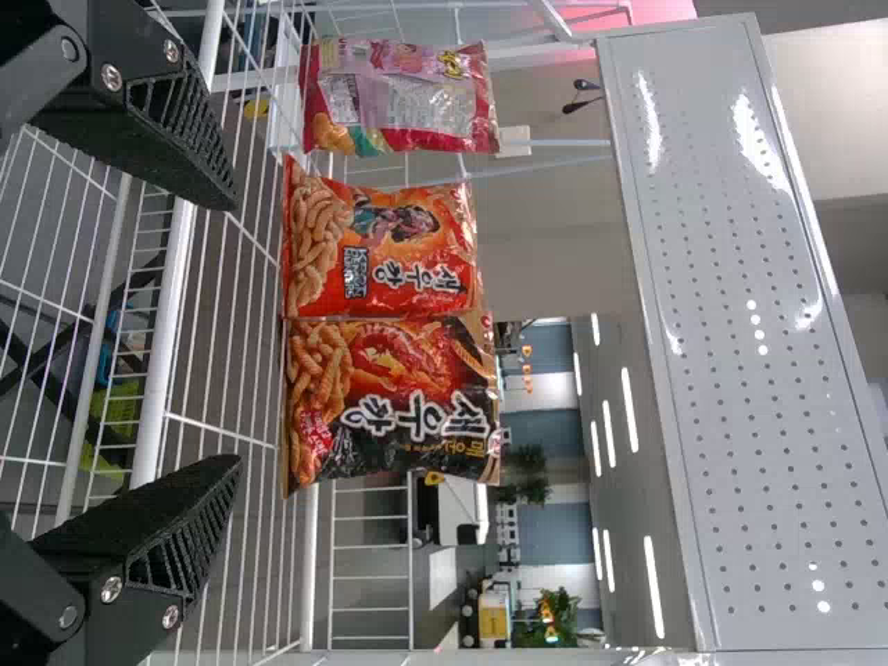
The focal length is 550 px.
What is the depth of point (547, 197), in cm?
175.2
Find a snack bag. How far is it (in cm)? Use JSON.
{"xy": [380, 96], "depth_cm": 61.9}
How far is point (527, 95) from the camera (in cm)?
189.1
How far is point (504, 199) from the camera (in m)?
1.774
